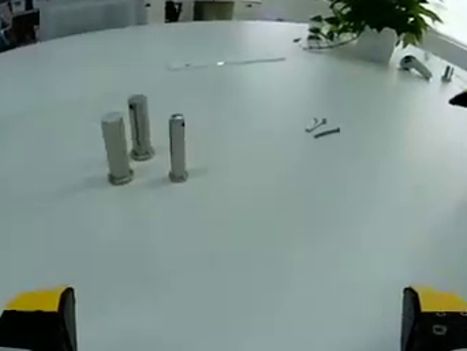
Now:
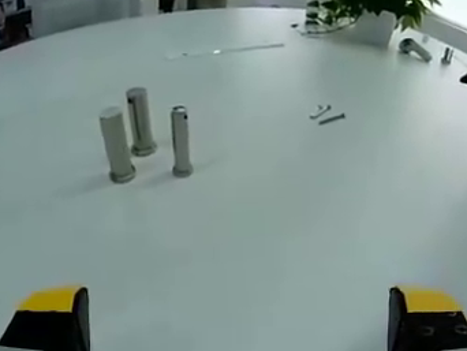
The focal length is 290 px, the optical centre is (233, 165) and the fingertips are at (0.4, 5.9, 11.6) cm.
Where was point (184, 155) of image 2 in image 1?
[180, 161]
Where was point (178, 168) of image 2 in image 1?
[174, 174]
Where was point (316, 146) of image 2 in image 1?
[313, 159]
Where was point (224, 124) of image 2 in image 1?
[222, 134]
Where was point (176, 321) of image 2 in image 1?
[166, 322]
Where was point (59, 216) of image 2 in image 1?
[57, 215]
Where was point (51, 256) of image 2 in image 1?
[46, 253]
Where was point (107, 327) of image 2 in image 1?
[99, 325]
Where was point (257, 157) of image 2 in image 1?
[253, 167]
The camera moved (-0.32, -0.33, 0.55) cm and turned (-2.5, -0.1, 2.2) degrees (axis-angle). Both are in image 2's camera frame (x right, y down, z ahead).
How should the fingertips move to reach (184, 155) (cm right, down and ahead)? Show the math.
Same point in image 1: (180, 161)
Lens distortion: small
Without the rotation = (180, 161) rotated by (2.5, 0.1, -2.2) degrees = (180, 150)
Disparity in y = 150 - 155 = -5 px, too small to triangulate
Depth ≈ 24.3 cm
Right of the camera = (x - centre x) × depth / focal length = (184 - 233) × 24.3 / 290 = -4.1 cm
Down from the camera = (y - centre y) × depth / focal length = (155 - 165) × 24.3 / 290 = -0.8 cm
From the fingertips = (right, down, depth) - fingertips = (-4.1, -0.8, 24.3) - (0.4, 5.9, 11.6) = (-4.5, -6.7, 12.7) cm
Would closing now pinch that exact spot? no
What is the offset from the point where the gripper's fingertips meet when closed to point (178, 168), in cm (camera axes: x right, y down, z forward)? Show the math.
Same point in image 1: (174, 174)
Lens distortion: small
Without the rotation = (174, 174) rotated by (2.5, 0.1, -2.2) degrees = (175, 164)
Disparity in y = 164 - 168 = -4 px, too small to triangulate
Depth ≈ 25.3 cm
Right of the camera = (x - centre x) × depth / focal length = (178 - 233) × 25.3 / 290 = -4.8 cm
Down from the camera = (y - centre y) × depth / focal length = (168 - 165) × 25.3 / 290 = 0.3 cm
From the fingertips = (right, down, depth) - fingertips = (-4.8, 0.3, 25.3) - (0.4, 5.9, 11.6) = (-5.2, -5.6, 13.7) cm
Would closing now pinch that exact spot? no
